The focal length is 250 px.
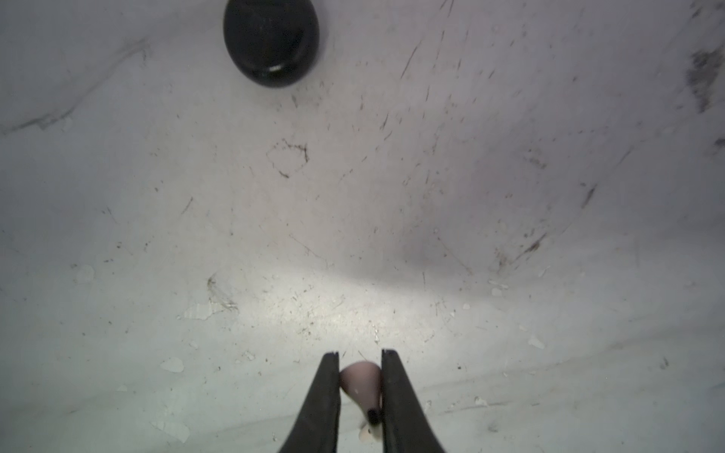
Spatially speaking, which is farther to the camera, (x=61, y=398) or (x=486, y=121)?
(x=61, y=398)

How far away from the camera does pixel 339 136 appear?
0.15 metres

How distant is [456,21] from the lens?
13.3cm

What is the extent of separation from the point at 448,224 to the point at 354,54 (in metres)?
0.10

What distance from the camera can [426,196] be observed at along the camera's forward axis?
0.473ft

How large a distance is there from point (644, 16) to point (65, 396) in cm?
42.1

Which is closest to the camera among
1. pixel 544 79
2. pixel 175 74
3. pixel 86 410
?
pixel 544 79

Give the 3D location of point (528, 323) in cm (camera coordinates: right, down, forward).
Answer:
(9.7, 5.6, 14.5)

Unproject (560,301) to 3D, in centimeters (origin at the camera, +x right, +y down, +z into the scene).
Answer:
(11.4, 4.3, 14.2)

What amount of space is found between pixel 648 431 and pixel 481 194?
0.16 meters

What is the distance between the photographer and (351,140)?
146mm

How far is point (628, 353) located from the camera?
0.464ft

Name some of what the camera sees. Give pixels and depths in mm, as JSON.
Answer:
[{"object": "pink earbud", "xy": [361, 380], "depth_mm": 93}]

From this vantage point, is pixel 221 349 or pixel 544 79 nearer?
pixel 544 79

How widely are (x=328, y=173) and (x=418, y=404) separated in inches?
4.45

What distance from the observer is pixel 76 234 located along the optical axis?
0.17 meters

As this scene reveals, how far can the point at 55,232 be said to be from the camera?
17.4cm

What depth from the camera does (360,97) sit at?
143 millimetres
